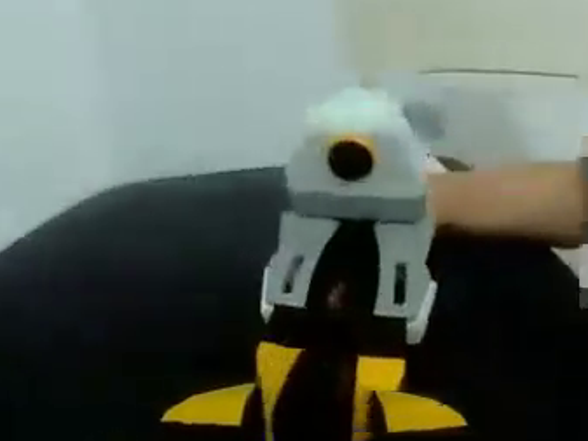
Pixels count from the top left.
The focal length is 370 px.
Operator: camera to the spot at x=140, y=330 distance pls
(in centimeters) Round it. Answer in a sentence.
Robot: The z-distance from the camera to the spot at x=140, y=330 is 24 cm.
Operator: Could you tell me how far apart the spot at x=140, y=330 and the spot at x=150, y=251 really are (centimeters)? Round it. Answer in a sentence.
Robot: The segment joining the spot at x=140, y=330 and the spot at x=150, y=251 has a length of 14 cm.
Operator: What's the depth of the spot at x=271, y=304 in this frame (centimeters)? Round it. Answer in a sentence.
Robot: The z-distance from the camera to the spot at x=271, y=304 is 18 cm.
Operator: Nearer to camera: the spot at x=184, y=88, or the spot at x=299, y=351? Answer in a sentence.
Robot: Of the two, the spot at x=184, y=88 and the spot at x=299, y=351, the one nearest the camera is the spot at x=299, y=351.
